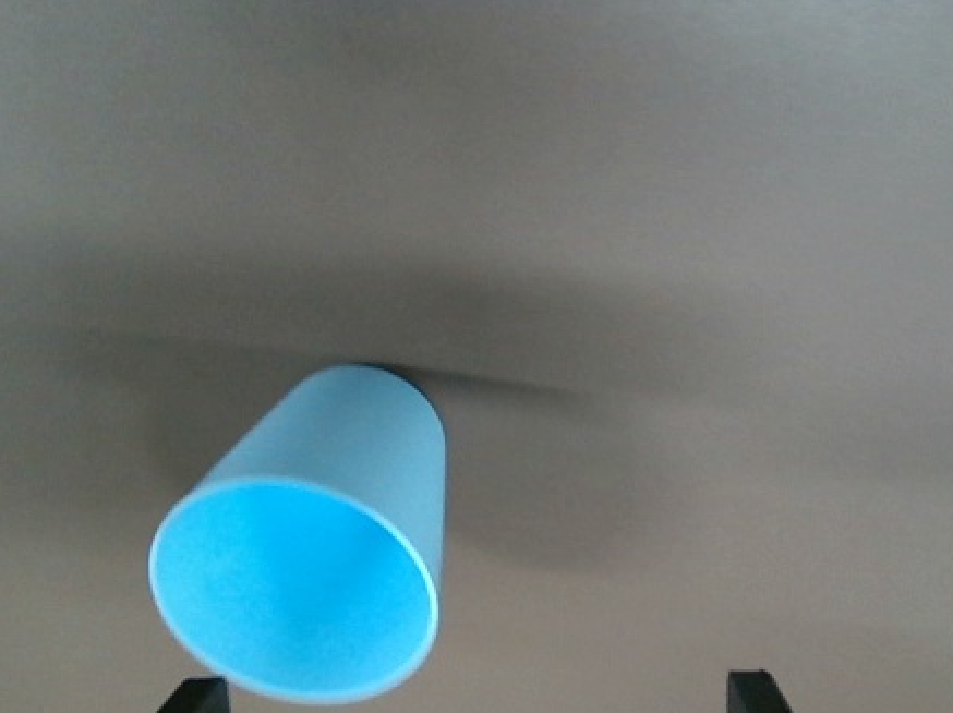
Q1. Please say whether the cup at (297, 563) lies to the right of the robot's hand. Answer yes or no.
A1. No.

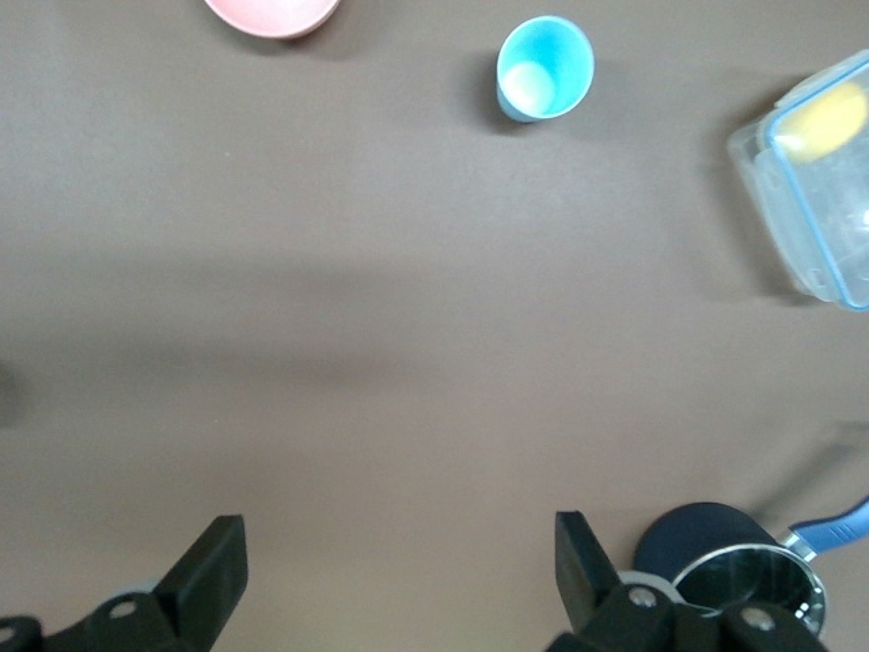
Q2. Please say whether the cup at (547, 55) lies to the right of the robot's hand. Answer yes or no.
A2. Yes.

